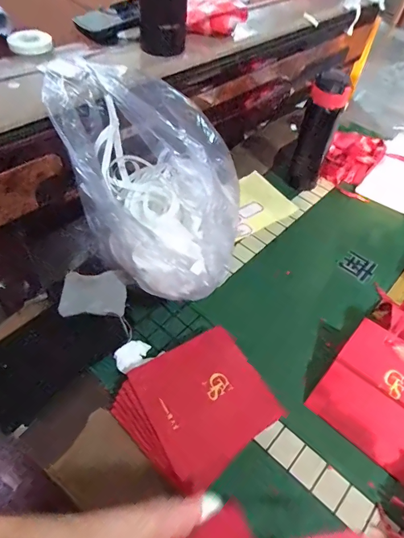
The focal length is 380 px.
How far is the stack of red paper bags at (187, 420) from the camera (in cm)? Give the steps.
Endpoints: (142, 451), (250, 363)
Actual size ≈ 16.9 cm
Size in the image = sqrt((250 - 142)^2 + (451 - 363)^2) = 139 px
Distance from the camera = focal length * actual size / size in the image = 380 * 16.9 / 139 = 46.2 cm
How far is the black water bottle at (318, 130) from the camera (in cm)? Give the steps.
Endpoints: (337, 68), (296, 190)
Actual size ≈ 23.4 cm
Size in the image = sqrt((337 - 296)^2 + (190 - 68)^2) = 129 px
Distance from the camera = focal length * actual size / size in the image = 380 * 23.4 / 129 = 68.9 cm
